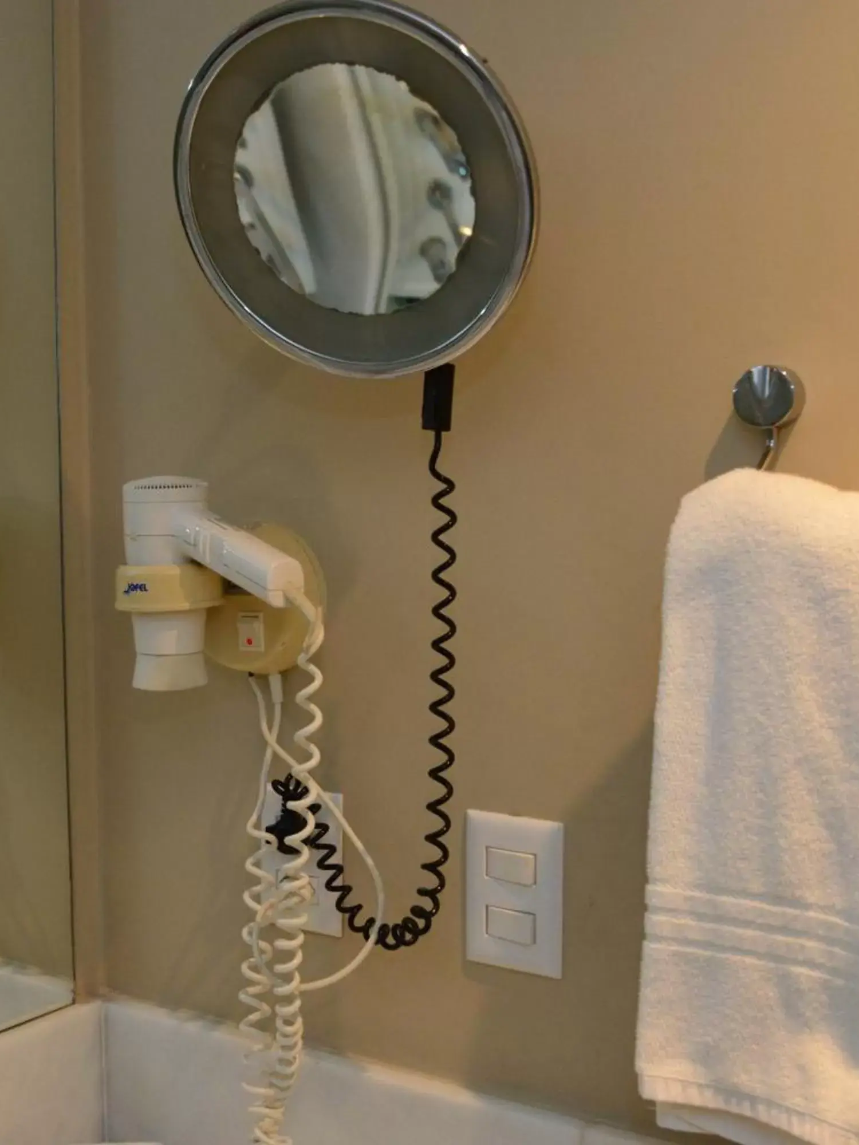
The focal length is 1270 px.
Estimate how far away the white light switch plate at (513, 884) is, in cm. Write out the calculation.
Opposite edges: (513, 816), (513, 970)
Real span ≈ 11.6 cm
Span in pixels = 970 - 816 = 154 px
Distance = focal length × real span / span in pixels = 1270 × 11.6 / 154 = 95.7 cm
